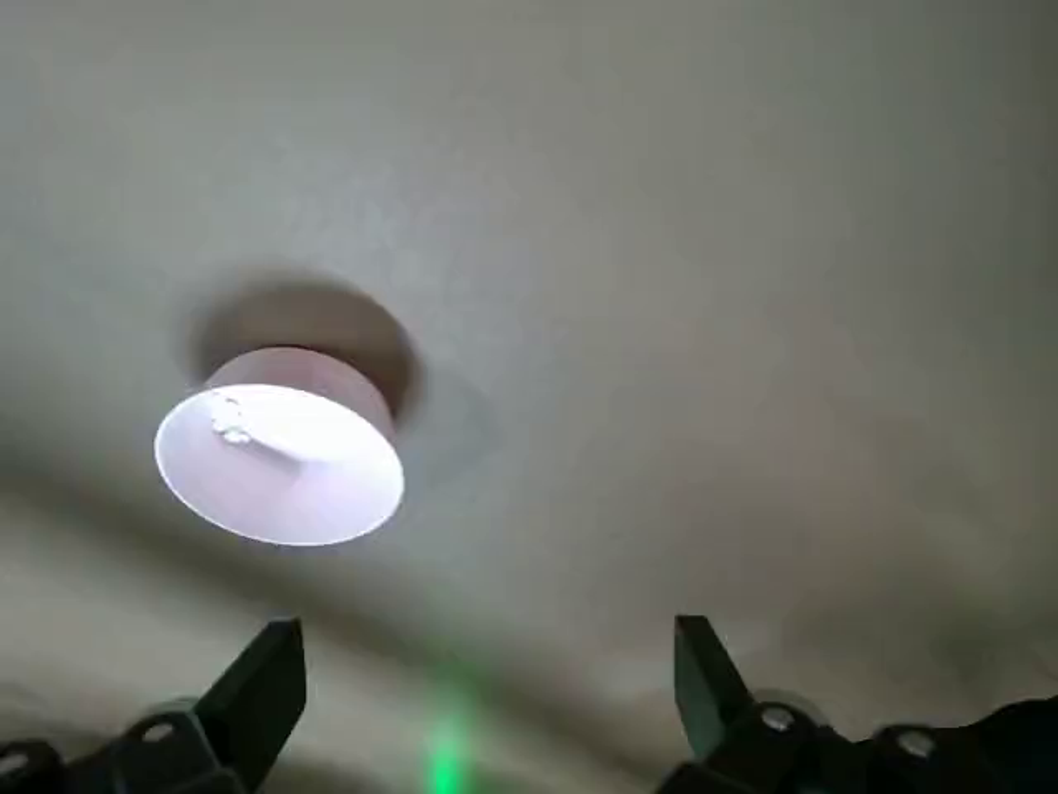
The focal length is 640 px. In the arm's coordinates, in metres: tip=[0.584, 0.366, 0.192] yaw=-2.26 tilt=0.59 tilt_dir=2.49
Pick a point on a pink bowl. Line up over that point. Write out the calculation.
Pink bowl: pixel (283, 465)
Going straight down, the gripper lands at: (501, 254)
Gap right in the image ≈ -0.130 m
Gap up in the image ≈ -0.122 m
Image right, in the arm's axes = (cos(yaw), sin(yaw)) = (cos(-2.26), sin(-2.26)) = (-0.636, -0.772)
Image up, in the arm's axes = (-sin(yaw), cos(yaw)) = (0.772, -0.636)
Move = gap right × image right + gap up × image up = -0.130 × (-0.636, -0.772) + (-0.122) × (0.772, -0.636) = (-0.012, 0.178) m
Target = tip + move = (0.584, 0.366) + (-0.012, 0.178) = (0.572, 0.544) m
Distance to move = √((-0.012)² + 0.178²) = 0.178 m
Lined up before moving (within 0.02 m)? 0.178 ≥ 0.02, so no
